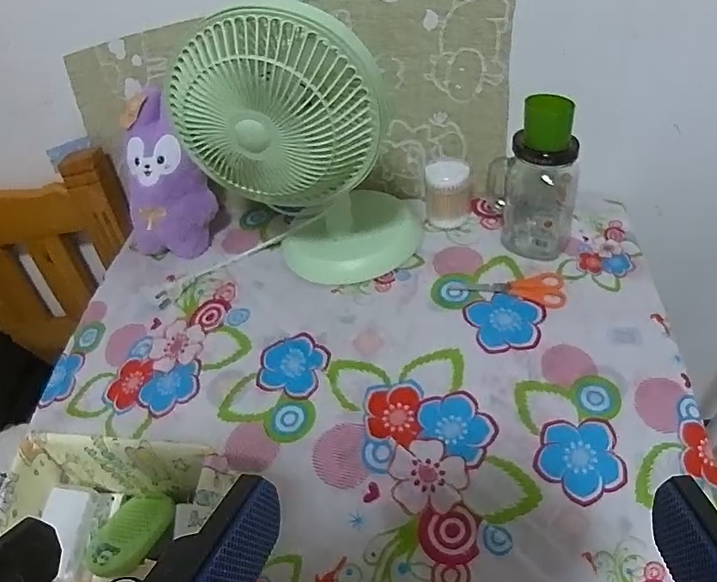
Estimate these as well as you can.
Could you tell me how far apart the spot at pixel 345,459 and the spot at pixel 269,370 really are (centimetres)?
The distance is about 13.5 cm.
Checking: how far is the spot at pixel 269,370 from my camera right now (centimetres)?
Roughly 53.0 cm.
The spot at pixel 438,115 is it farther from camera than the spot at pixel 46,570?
yes
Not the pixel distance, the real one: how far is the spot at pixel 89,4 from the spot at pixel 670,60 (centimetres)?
Just about 75.3 cm.
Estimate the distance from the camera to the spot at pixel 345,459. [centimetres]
The camera is 44.0 cm from the spot at pixel 345,459.
